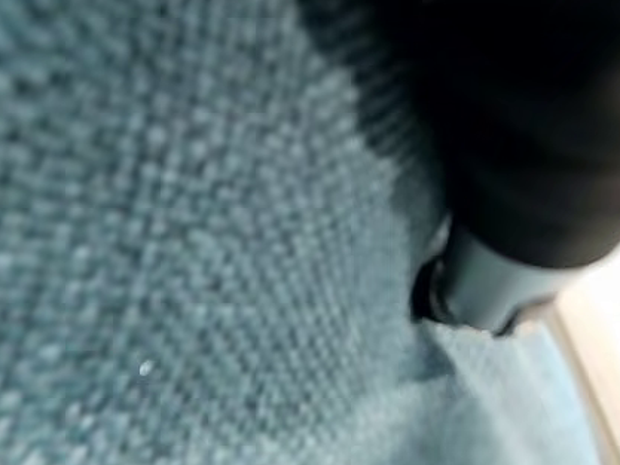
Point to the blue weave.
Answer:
[143,272]

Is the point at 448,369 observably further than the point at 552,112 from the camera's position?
Yes

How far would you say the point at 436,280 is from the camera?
8.3 cm

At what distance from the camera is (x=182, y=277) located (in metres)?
0.066

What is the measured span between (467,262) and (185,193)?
44 mm

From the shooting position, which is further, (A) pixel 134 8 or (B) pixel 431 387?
(B) pixel 431 387

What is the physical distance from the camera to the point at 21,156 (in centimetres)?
5.4

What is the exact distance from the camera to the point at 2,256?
0.182ft

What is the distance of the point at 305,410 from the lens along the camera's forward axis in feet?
0.240

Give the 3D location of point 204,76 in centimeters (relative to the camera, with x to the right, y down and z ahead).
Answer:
(-1.4, -2.1, 6.2)

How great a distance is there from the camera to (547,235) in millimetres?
66

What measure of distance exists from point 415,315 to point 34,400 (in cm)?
5.7

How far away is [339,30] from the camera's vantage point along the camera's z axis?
0.068 metres

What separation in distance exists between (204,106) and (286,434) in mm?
49

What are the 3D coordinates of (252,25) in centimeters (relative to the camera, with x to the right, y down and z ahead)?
(-0.8, -2.8, 6.3)

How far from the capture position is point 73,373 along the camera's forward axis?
6.2 centimetres

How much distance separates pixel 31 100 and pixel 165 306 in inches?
1.16
